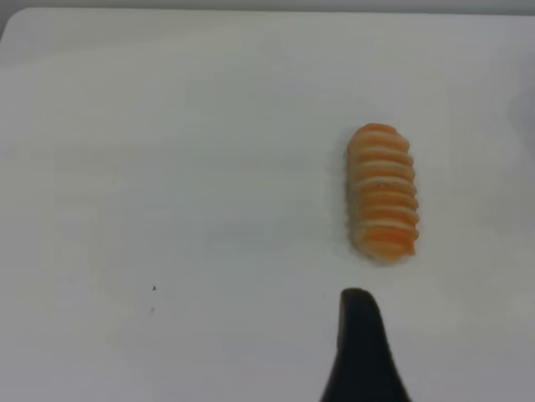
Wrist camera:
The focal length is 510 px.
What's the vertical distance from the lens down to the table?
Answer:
Around 449 mm
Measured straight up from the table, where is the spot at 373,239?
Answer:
Around 36 mm
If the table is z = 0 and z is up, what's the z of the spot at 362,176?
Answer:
Around 34 mm
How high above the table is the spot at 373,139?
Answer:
Around 36 mm
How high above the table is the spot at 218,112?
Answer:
Around 0 mm
